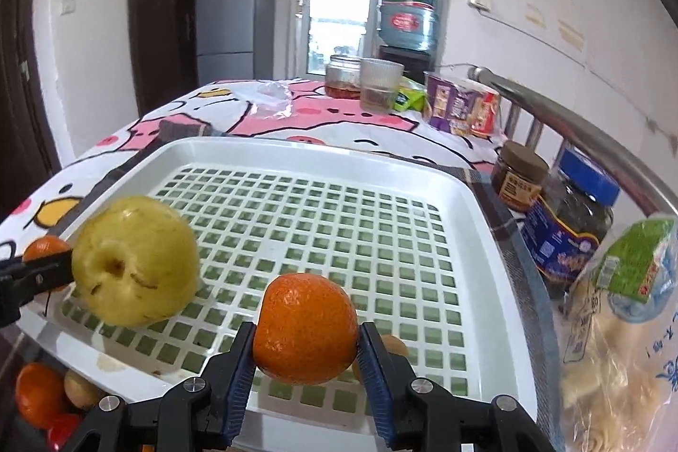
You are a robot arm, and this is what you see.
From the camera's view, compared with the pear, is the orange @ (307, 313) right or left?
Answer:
right
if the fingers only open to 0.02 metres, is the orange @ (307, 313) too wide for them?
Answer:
yes
